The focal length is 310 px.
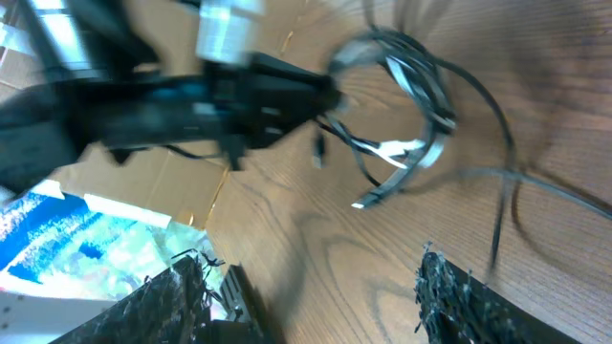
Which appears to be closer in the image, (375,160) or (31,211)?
(375,160)

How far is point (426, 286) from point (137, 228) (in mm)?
1030

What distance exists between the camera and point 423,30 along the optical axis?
0.445 m

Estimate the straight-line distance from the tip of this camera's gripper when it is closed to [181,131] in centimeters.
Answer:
18.5

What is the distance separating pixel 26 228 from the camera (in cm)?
82.1

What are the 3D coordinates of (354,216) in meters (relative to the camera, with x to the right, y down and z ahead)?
(0.070, 0.063, 0.427)

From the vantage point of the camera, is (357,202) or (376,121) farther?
(376,121)

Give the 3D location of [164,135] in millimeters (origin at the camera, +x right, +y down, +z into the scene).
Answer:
(-108, -28, 242)

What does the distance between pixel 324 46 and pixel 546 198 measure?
57.9 centimetres

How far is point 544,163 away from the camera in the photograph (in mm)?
255

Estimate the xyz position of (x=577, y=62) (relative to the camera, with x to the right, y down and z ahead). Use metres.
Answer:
(0.233, -0.092, 0.262)

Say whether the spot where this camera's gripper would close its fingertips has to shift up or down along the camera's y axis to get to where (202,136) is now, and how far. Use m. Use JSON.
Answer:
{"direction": "up", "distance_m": 0.062}

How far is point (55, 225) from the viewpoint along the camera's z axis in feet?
2.790

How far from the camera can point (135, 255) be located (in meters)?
0.954

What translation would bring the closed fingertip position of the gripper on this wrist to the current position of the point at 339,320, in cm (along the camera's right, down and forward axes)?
(4.5, 15.0, 28.5)

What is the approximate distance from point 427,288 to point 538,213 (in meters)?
0.228

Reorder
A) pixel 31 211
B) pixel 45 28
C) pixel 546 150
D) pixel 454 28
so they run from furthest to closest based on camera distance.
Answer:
1. pixel 31 211
2. pixel 454 28
3. pixel 546 150
4. pixel 45 28

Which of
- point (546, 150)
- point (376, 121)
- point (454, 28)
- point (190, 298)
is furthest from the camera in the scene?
point (376, 121)

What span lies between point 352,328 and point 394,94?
0.315 m

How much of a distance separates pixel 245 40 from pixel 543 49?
0.280 metres

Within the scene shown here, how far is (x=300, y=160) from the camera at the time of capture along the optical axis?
0.615m

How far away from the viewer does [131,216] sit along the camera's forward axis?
909 millimetres

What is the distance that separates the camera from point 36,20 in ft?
0.647

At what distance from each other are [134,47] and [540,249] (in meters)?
0.341

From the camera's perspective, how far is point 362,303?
1.184 feet

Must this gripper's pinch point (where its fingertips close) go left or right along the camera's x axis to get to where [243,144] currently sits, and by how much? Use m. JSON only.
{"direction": "left", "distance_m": 0.048}

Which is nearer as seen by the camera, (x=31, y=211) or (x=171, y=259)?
(x=31, y=211)
